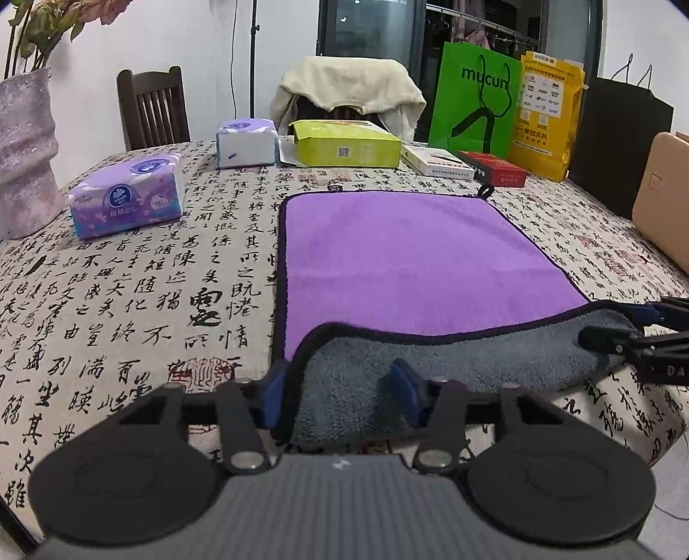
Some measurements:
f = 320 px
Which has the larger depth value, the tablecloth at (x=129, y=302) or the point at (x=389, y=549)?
The tablecloth at (x=129, y=302) is the more distant one.

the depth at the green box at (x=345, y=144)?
474 millimeters.

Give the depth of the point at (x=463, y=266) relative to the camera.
275 millimeters from the camera.

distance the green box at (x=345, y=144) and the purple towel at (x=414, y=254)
Somewhere around 280 millimeters.

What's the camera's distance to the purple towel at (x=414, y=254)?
I'd estimate 283 millimeters.

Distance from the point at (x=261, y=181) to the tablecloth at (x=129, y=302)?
Approximately 273 millimeters.

